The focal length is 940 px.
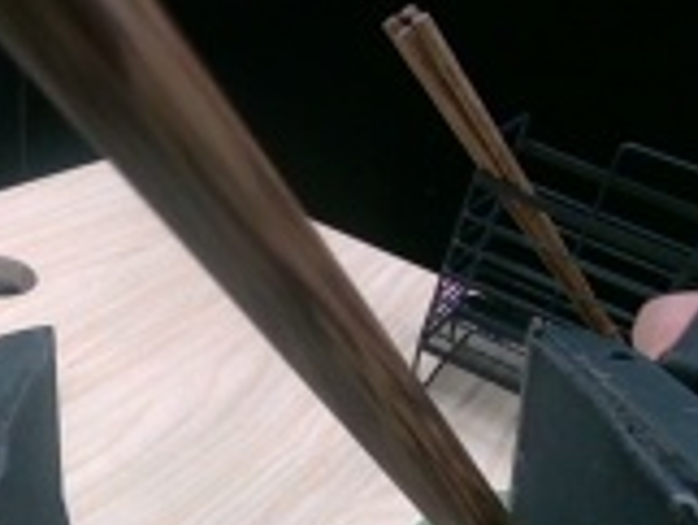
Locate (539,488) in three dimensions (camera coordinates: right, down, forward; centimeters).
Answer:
(2.2, 2.7, 11.4)

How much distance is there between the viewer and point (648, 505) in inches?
3.30

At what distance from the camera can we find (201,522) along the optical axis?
39.0 cm

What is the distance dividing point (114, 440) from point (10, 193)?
275 mm

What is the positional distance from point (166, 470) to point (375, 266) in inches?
11.38

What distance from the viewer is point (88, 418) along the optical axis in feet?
1.419

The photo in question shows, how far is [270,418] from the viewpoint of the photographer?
47.3 centimetres

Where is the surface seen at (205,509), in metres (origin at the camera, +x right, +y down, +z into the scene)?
(-0.063, 0.108, 0.398)

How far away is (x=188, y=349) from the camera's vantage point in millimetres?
511

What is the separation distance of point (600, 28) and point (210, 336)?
2.267 feet

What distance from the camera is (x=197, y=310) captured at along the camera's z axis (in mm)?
552

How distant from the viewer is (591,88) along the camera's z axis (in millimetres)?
1085

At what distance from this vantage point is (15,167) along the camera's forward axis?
5.461 ft

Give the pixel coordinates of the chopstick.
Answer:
[214,188]
